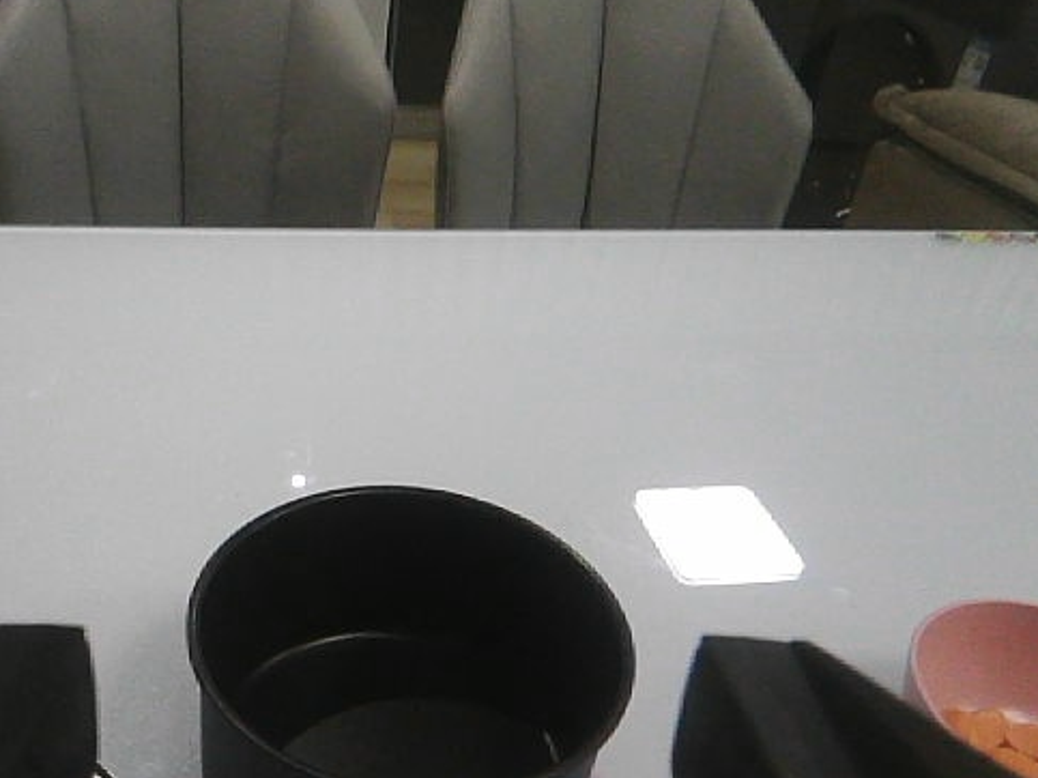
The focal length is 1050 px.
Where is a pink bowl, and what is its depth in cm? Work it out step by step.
Position in the image: (981, 654)
Edges: (985, 708), (993, 601)
Apparent size = sqrt((993 - 985)^2 + (708 - 601)^2) = 107 px
True size ≈ 5.1 cm
Distance from the camera = focal length * true size / apparent size = 1050 * 5.1 / 107 = 50.0 cm
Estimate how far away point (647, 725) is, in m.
0.478
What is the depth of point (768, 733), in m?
0.091
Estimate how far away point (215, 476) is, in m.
0.610
